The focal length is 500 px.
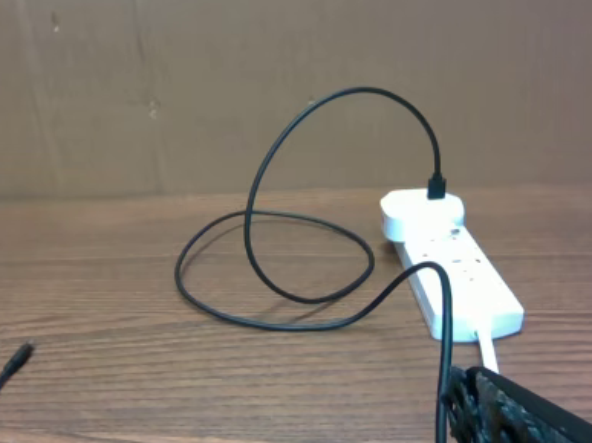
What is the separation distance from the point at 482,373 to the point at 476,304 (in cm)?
31.6

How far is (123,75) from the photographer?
0.567 m

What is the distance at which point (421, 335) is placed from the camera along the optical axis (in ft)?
1.286

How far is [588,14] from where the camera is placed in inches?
22.00

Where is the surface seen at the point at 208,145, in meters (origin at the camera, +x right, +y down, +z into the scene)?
(-0.110, -0.095, 0.611)

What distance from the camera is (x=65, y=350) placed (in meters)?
0.371

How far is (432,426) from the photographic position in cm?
31.7

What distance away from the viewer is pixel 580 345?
37.9 centimetres

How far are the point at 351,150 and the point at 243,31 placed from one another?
19.0 centimetres

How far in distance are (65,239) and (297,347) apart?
0.313m

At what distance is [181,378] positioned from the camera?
1.145 ft

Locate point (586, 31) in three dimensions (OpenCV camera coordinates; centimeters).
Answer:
(30.1, -20.1, 56.7)

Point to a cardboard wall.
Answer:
(190, 60)

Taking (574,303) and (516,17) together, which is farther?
(516,17)

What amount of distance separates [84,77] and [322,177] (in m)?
0.317

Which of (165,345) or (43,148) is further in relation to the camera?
(43,148)

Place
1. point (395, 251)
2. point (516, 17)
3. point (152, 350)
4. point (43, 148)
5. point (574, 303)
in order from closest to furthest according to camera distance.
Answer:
point (152, 350), point (574, 303), point (395, 251), point (516, 17), point (43, 148)

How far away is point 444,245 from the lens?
45.7 centimetres
